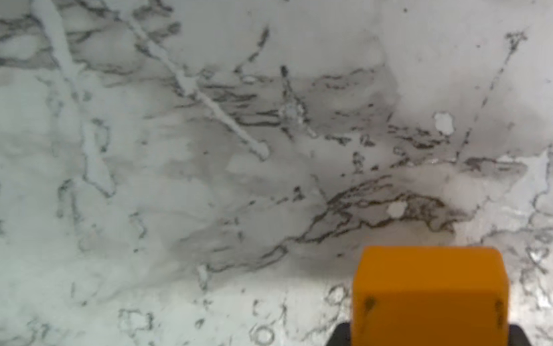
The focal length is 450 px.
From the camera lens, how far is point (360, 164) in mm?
112

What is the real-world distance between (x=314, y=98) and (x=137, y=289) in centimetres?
6.6

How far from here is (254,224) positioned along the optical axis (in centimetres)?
12.5

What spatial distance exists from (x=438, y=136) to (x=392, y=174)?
0.57 inches

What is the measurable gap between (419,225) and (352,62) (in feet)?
0.138

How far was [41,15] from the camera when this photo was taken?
0.404ft

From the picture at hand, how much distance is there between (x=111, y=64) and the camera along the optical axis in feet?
0.401

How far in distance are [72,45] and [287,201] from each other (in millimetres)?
61

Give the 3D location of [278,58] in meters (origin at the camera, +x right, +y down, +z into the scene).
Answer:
(0.001, -0.025, 0.110)

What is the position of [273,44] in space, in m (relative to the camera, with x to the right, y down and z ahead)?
(0.000, -0.028, 0.109)

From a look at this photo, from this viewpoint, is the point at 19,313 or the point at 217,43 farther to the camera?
the point at 19,313

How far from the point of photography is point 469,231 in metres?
0.109

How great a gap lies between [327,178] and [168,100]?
1.65 inches

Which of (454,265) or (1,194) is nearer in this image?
(454,265)

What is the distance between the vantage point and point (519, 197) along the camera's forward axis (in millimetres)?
103

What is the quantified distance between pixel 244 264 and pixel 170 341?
0.094 feet

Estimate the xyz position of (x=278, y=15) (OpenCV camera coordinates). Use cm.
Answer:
(0.1, -3.4, 10.7)

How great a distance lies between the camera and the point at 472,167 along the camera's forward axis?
0.104 meters

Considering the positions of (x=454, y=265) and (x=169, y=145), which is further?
(x=169, y=145)

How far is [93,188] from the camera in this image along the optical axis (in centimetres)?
13.3

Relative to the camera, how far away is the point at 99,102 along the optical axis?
12.6 centimetres

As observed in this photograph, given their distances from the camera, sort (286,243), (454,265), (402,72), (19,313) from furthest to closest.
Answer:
(19,313), (286,243), (402,72), (454,265)

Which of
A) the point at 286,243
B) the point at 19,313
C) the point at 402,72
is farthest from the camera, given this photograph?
the point at 19,313
